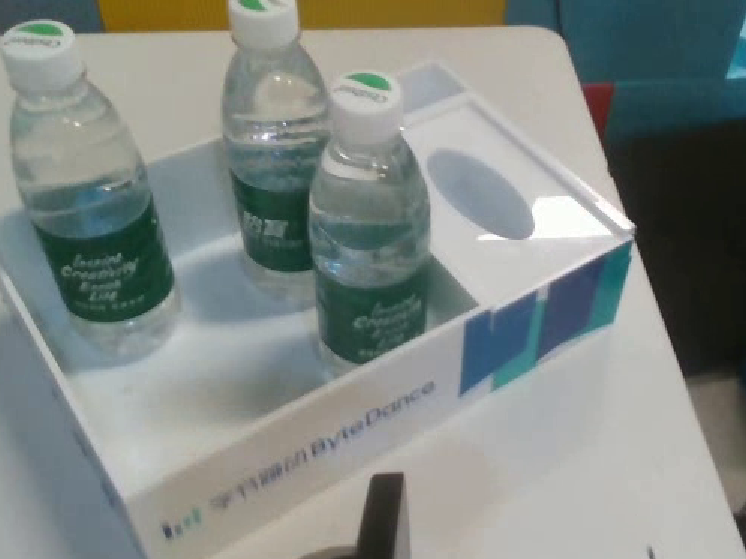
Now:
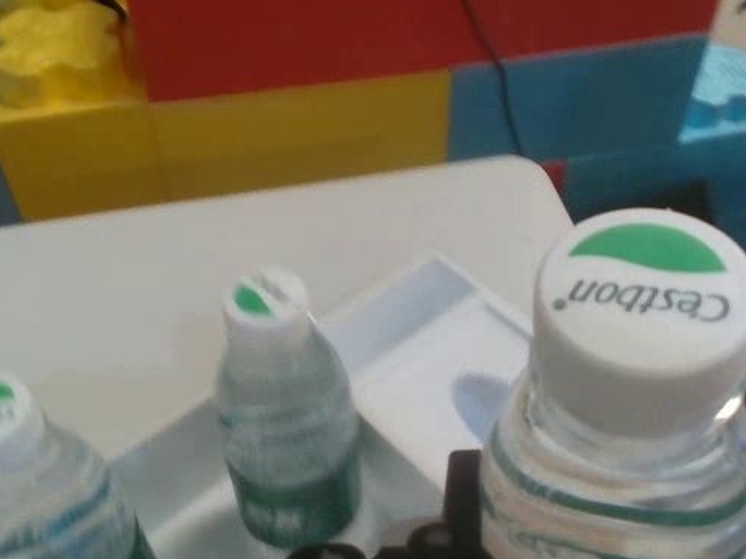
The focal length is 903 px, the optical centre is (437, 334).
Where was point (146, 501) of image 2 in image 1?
[173, 223]
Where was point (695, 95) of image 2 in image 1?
[745, 35]
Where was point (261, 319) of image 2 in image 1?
[256, 12]
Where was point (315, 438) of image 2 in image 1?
[298, 145]
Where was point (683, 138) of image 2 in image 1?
[730, 76]
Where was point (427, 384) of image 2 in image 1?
hidden
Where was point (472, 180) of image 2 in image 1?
[497, 42]
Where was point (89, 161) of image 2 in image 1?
[174, 26]
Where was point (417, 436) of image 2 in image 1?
hidden
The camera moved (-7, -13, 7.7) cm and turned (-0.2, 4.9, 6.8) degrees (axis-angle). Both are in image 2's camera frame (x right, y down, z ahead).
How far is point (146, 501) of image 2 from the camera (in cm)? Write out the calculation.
Same point in image 1: (173, 223)
Lens distortion: small
Corrected for the turn = (173, 223) rotated by (0.2, -4.9, -6.8) degrees = (75, 254)
Parallax in y = 254 - 501 = -247 px
Pixels from centre = 254 - 334 = -80 px
Depth = (focal length × move down - pixels from centre × move ahead) / parallax = (903 × (-13) - (-80) × 7.7) / (-247) = (-11739 - (-616)) / (-247) = -11123 / (-247) = 45.0 cm
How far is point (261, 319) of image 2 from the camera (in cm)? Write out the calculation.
Same point in image 1: (256, 12)
Lens distortion: small
Corrected for the turn = (256, 12) rotated by (0.2, -4.9, -6.8) degrees = (136, 30)
Parallax in y = 30 - 319 = -289 px
Pixels from centre = 30 - 334 = -304 px
Depth = (focal length × move down - pixels from centre × move ahead) / parallax = (903 × (-13) - (-304) × 7.7) / (-289) = (-11739 - (-2340.8)) / (-289) = -9398.2 / (-289) = 32.5 cm
